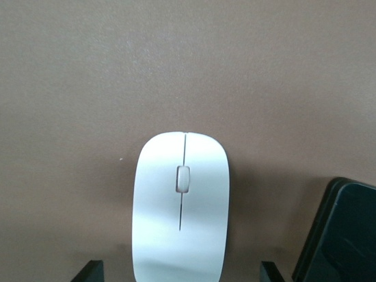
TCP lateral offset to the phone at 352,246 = Right: 4.4 in.
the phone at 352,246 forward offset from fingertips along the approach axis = 0.4 in.
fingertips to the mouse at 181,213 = Left: 0.0 in, up: 1.4 in and back: 0.1 in.
